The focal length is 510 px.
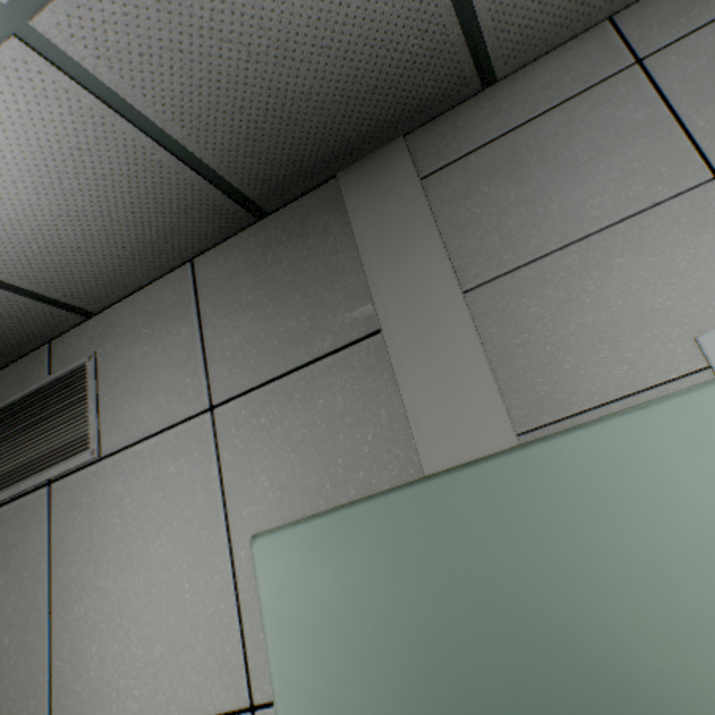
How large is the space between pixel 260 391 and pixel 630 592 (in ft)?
4.38

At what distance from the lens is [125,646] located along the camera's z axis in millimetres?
1925

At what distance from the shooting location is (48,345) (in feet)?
8.59

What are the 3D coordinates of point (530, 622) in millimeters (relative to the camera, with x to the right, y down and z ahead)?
(403, 608, 1148)

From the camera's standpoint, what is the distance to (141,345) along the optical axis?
230cm

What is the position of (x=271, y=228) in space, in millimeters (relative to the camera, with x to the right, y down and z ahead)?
(-344, -532, 2106)

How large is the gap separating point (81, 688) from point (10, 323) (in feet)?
5.00

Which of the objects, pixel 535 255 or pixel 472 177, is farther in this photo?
pixel 472 177

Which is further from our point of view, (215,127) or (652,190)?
(215,127)

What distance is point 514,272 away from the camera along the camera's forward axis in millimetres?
1552

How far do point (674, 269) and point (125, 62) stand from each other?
1617mm

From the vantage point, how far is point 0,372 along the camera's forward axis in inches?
108

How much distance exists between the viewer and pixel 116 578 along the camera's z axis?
2.03m

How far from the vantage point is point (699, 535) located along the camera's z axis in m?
1.06

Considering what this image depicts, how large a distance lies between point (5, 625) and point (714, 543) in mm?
2621

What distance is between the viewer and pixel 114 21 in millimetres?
1327

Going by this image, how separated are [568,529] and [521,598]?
7.7 inches

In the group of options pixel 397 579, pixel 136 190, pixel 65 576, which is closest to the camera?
pixel 397 579

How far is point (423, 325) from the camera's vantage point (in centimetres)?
163

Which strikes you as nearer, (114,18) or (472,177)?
(114,18)

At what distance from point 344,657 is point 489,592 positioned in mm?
408

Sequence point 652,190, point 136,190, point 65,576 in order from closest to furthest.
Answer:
point 652,190, point 136,190, point 65,576

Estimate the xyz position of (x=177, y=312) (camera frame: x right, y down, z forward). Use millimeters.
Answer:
(-759, -197, 2242)
